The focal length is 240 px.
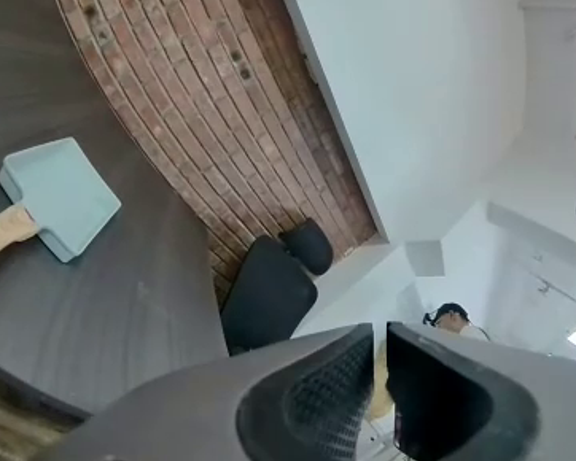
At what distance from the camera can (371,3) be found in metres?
0.618

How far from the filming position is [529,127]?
4.060 ft

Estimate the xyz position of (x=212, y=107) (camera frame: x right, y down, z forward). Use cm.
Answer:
(-28.4, -41.8, 81.3)

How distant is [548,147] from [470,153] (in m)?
0.884

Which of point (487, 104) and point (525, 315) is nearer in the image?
point (487, 104)

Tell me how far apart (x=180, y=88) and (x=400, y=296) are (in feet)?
5.413

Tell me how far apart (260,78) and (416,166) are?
0.834 meters

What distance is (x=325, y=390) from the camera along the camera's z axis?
85 millimetres

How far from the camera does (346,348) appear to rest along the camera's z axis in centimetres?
9.2

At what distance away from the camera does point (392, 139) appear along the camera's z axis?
3.088 feet

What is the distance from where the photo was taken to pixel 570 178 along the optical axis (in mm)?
859

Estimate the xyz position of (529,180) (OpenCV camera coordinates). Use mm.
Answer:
(1624, -334, 1073)

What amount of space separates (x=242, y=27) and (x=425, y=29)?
2.461 feet

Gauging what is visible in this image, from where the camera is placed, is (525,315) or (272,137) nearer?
(272,137)

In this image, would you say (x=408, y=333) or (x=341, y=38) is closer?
(x=408, y=333)

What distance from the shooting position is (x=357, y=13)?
0.630 meters

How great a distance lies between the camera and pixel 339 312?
130.4cm
